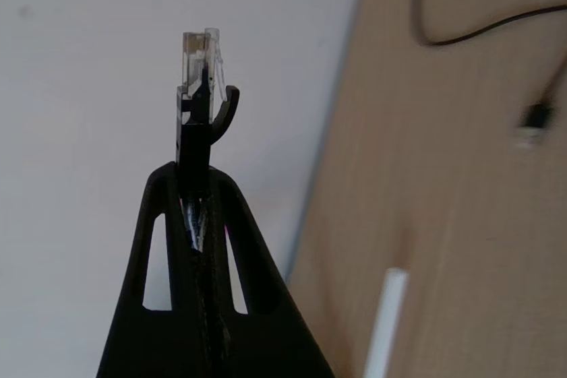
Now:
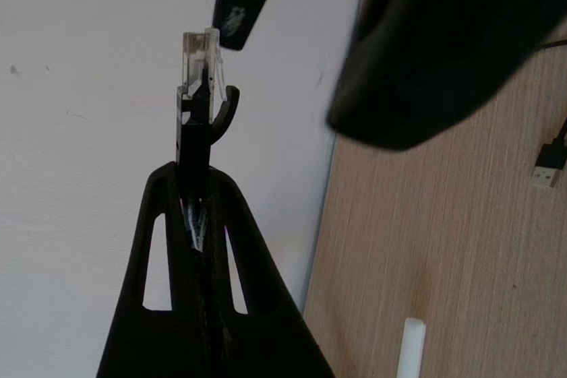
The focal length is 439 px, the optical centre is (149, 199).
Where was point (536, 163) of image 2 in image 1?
[521, 124]
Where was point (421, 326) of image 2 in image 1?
[402, 276]
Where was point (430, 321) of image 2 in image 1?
[411, 272]
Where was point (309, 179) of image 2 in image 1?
[304, 139]
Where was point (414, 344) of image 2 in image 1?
[394, 293]
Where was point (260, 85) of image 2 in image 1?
[262, 43]
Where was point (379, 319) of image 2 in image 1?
[364, 272]
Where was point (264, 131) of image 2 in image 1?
[263, 88]
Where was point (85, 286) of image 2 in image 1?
[86, 228]
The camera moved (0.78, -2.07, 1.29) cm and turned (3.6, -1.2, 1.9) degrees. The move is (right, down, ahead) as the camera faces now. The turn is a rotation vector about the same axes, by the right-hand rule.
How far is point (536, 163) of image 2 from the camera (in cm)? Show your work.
Same point in image 1: (521, 124)
Lens distortion: too large to triangulate
Depth ≈ 31.5 cm
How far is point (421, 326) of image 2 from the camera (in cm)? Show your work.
Same point in image 1: (402, 276)
Lens distortion: small
With the camera's turn undone = (402, 276) rotated by (-3.6, 1.2, -1.9) degrees = (421, 297)
Parallax in y = 297 - 326 = -29 px
Pixels from centre = 297 - 199 = 98 px
Depth = (focal length * move down - pixels from centre * move ahead) / parallax = (439 * (-2.07) - 98 * 1.29) / (-29) = (-908.73 - 126.42) / (-29) = -1035.15 / (-29) = 35.7 cm
